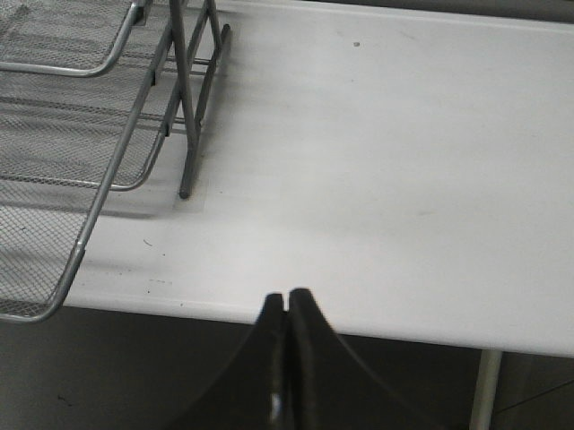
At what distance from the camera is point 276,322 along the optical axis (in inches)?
3.71

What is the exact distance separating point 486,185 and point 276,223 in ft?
0.751

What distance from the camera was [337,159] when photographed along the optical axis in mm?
486

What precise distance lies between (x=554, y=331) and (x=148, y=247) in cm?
37.0

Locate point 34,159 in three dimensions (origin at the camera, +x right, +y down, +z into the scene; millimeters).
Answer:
(-250, -45, 445)

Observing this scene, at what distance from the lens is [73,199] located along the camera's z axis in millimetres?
442

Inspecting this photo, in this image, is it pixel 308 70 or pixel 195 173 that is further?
pixel 308 70

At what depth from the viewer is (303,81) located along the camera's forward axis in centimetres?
55.3

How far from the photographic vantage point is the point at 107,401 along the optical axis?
3.236ft

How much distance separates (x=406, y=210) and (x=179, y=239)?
0.228 meters

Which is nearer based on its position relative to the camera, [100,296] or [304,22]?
[100,296]

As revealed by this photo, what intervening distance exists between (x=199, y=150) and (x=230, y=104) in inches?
3.11

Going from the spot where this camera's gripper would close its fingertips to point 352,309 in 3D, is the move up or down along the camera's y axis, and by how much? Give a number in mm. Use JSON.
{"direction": "down", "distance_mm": 61}

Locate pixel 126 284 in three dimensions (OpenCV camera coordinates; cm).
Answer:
(-14.1, 7.1, 39.5)

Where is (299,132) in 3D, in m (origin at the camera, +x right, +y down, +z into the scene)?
(0.017, -0.083, 0.506)

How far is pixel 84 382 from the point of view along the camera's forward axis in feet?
3.217

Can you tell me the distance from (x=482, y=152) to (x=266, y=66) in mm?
280

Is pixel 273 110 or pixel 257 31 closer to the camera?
pixel 273 110

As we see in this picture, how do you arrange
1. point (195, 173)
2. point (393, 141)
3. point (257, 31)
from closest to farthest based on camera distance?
point (195, 173) → point (393, 141) → point (257, 31)

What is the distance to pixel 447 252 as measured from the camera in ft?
1.396

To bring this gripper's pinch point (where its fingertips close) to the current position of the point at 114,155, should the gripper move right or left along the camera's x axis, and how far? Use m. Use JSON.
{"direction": "left", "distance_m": 0.127}

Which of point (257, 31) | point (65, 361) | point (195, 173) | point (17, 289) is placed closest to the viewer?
point (17, 289)

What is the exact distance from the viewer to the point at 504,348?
1.252 ft

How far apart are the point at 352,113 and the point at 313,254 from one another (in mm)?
197

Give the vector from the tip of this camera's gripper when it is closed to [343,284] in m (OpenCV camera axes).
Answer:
(0.052, 0.041, 0.287)

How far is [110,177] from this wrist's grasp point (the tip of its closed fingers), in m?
0.238

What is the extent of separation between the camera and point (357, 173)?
47.5 centimetres
